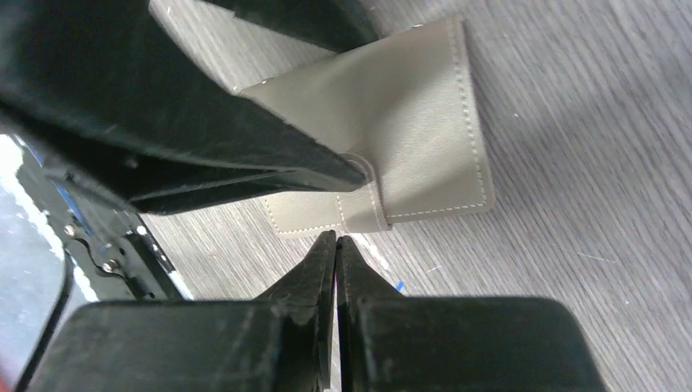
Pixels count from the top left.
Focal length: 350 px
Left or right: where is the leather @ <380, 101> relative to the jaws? right
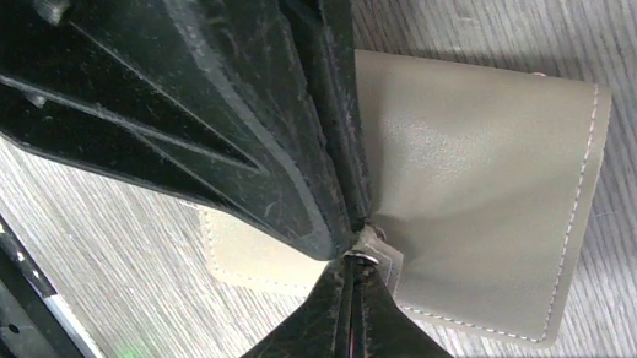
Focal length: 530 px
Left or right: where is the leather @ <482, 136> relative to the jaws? right
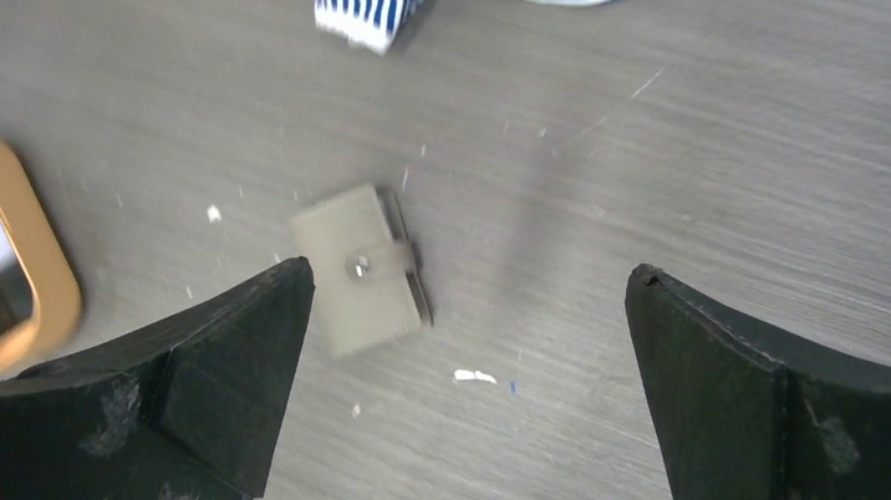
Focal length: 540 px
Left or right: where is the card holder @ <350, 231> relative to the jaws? left
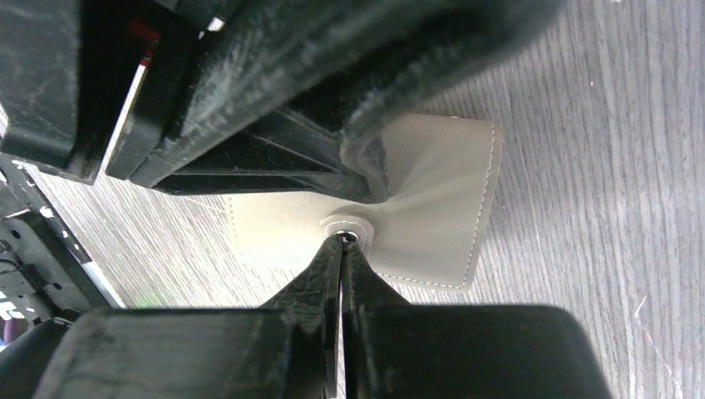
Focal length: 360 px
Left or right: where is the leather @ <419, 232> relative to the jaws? right
